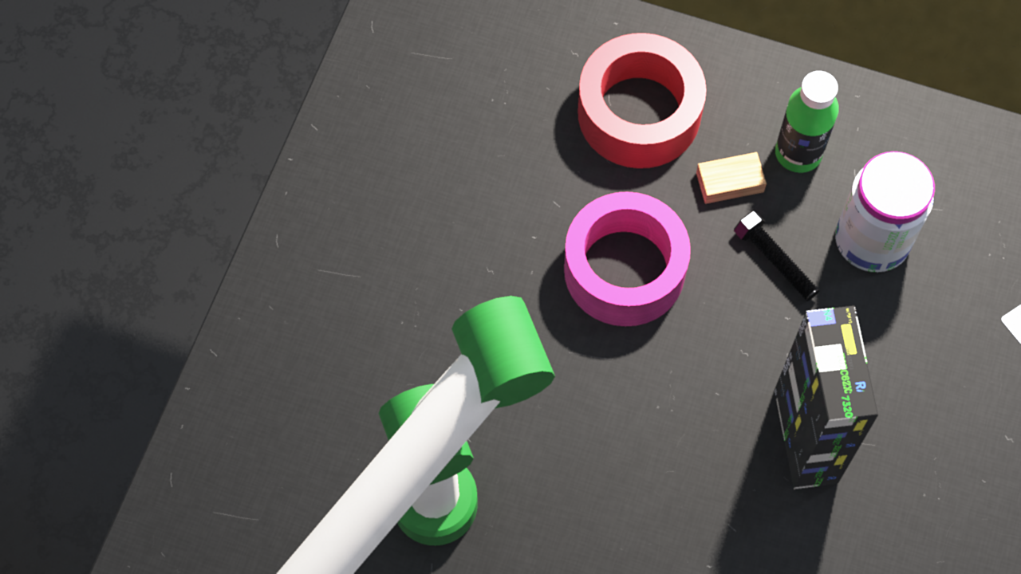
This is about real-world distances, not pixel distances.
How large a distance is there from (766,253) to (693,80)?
0.172 m

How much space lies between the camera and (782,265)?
1577mm

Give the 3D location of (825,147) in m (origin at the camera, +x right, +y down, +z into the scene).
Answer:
(0.285, -0.126, 1.610)

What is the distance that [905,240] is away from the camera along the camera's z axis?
60.26 inches

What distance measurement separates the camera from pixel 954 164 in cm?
163.5

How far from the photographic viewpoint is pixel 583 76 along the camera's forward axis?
1.617 meters

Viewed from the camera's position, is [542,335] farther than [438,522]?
Yes

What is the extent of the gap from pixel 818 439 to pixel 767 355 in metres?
0.182

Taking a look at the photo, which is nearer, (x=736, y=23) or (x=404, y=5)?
(x=404, y=5)

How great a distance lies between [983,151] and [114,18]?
137.7cm

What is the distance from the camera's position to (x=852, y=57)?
7.613 ft

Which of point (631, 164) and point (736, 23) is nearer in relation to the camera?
point (631, 164)

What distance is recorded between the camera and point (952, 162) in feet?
5.368

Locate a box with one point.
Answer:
(825, 397)

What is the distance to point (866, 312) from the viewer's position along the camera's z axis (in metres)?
1.578

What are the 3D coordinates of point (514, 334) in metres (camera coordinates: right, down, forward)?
(0.003, 0.032, 1.216)

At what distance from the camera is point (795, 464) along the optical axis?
1494 mm

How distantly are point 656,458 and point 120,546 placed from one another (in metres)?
0.458
